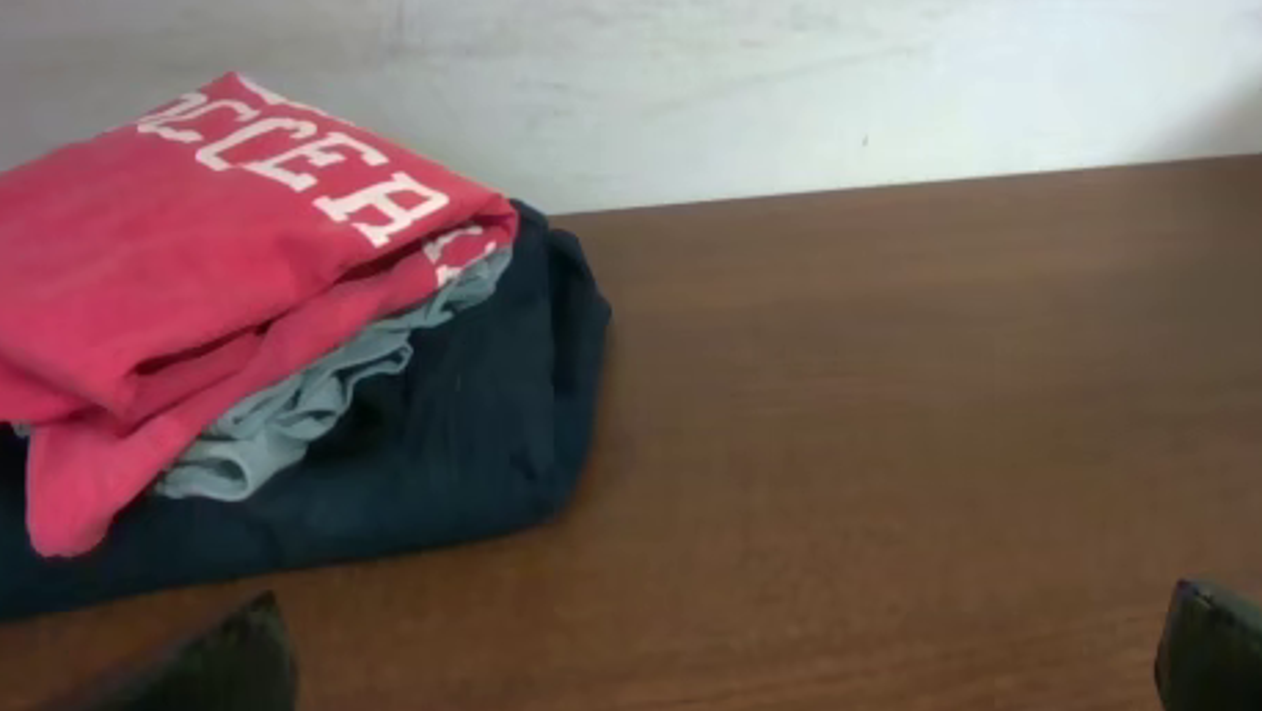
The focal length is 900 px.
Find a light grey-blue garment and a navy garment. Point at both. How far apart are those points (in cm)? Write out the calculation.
Light grey-blue garment: at (254, 442), depth ≈ 31.8 cm
Navy garment: at (445, 467), depth ≈ 33.5 cm
Difference in the image plane ≈ 6.4 cm
Depth difference = 33.5 − 31.8 = 1.7 cm
Distance = √(difference in the image plane² + depth difference²) = √(6.4² + 1.7²) = 6.6 cm
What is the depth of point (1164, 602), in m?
0.305
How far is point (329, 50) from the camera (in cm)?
56.1
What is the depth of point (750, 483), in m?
0.370
